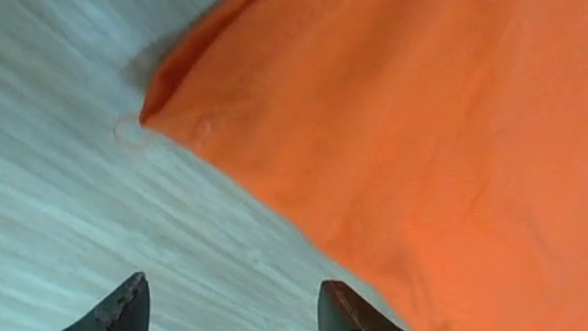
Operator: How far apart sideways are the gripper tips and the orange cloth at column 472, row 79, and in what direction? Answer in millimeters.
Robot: Right by 73 mm.
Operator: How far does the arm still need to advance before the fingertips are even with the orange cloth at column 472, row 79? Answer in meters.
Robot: 0.07 m.
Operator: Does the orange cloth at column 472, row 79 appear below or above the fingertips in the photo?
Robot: Above.
